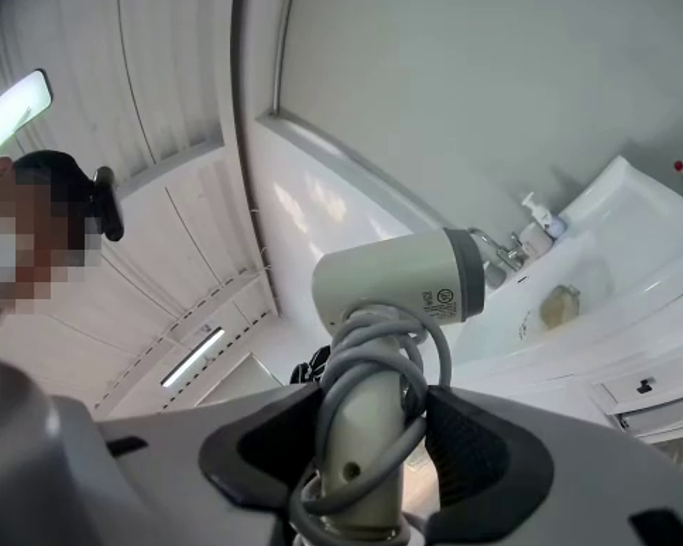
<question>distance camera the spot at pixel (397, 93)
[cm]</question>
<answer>79 cm.</answer>
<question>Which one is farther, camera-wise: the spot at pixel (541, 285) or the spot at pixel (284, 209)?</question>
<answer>The spot at pixel (284, 209).</answer>
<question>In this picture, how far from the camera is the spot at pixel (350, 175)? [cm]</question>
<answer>115 cm.</answer>
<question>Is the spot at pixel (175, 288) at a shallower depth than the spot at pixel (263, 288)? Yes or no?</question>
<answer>Yes.</answer>
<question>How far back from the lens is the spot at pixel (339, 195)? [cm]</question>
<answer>122 cm.</answer>
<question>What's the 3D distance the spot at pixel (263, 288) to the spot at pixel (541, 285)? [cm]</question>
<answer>375 cm.</answer>
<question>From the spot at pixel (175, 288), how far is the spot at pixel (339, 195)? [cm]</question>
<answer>228 cm.</answer>
